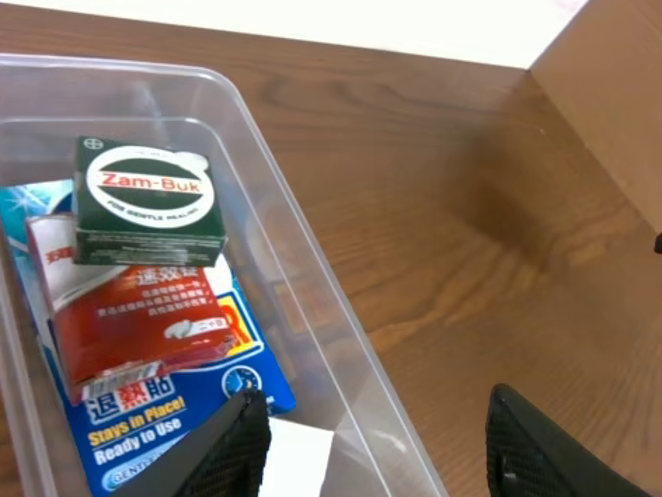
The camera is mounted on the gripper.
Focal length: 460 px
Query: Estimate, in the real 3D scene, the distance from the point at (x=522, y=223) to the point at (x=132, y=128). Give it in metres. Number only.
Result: 0.409
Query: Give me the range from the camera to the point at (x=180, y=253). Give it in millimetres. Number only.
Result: 219
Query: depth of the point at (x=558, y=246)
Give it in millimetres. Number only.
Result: 512
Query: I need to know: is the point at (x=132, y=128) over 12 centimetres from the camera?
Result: yep
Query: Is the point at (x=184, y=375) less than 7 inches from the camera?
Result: nope
